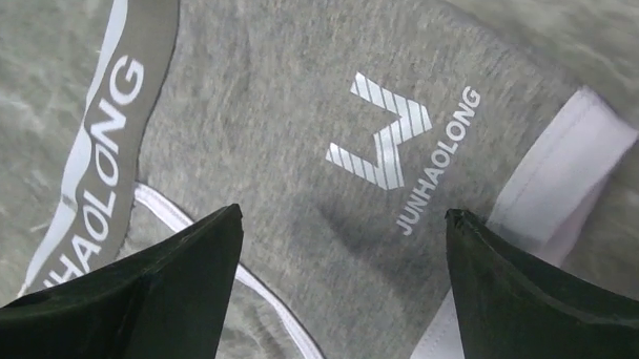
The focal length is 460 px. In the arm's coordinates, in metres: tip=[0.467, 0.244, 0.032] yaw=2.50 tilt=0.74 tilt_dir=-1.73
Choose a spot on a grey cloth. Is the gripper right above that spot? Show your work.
Grey cloth: at (299, 19)
Spot straight below the gripper: (355, 205)
Gap right in the image ~ -0.022 m
Gap up in the image ~ 0.063 m
Image right, in the arm's axes = (cos(yaw), sin(yaw)) = (cos(2.50), sin(2.50)) = (-0.801, 0.598)
Image up, in the arm's axes = (-sin(yaw), cos(yaw)) = (-0.598, -0.801)
Move = gap right * image right + gap up * image up = -0.022 * (-0.801, 0.598) + 0.063 * (-0.598, -0.801) = (-0.020, -0.064) m
Goal = tip + move = (0.467, 0.244) + (-0.020, -0.064) = (0.447, 0.180) m
Distance to move = sqrt((-0.020)**2 + (-0.064)**2) = 0.067 m
Lined up (within 0.02 m)? 0.067 >= 0.02, so no
